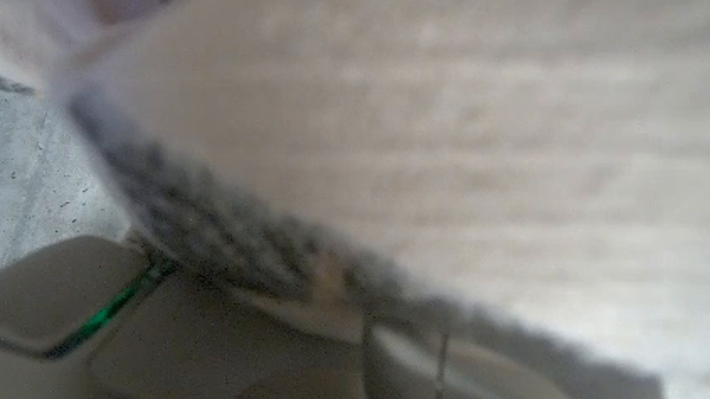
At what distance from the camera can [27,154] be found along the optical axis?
382 mm

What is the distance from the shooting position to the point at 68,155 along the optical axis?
43.0 centimetres

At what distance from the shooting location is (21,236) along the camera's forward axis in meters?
0.408

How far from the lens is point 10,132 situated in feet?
1.179

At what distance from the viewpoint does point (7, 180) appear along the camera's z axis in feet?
1.225
